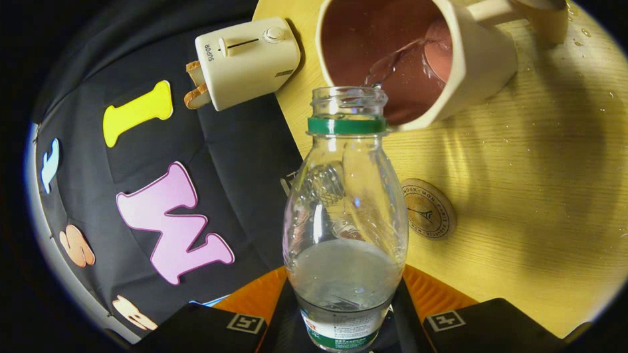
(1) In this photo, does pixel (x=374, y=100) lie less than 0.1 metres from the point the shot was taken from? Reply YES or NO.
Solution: YES.
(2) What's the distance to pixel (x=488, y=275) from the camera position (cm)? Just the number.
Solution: 19.4
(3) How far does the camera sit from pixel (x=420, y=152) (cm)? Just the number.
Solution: 22.2
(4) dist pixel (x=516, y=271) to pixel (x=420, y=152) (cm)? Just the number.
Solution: 21.4
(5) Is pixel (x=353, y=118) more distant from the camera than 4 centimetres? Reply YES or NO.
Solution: YES.
